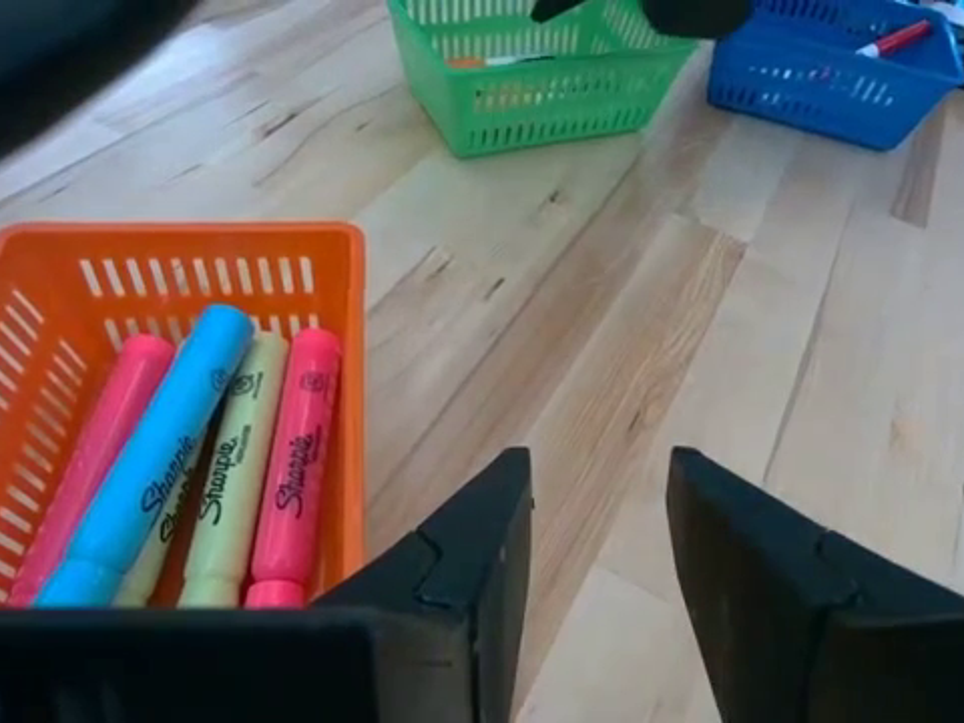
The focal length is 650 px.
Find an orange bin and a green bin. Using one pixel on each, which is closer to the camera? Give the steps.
Orange bin: pixel (79, 284), depth ≈ 21.7 cm
Green bin: pixel (583, 93), depth ≈ 35.1 cm
Comparison: 21.7 < 35.1
Closer to the camera: orange bin
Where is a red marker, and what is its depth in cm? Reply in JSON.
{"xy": [894, 41], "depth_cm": 43.6}
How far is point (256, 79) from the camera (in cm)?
37.9
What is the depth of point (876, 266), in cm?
34.5
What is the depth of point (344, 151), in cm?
34.6
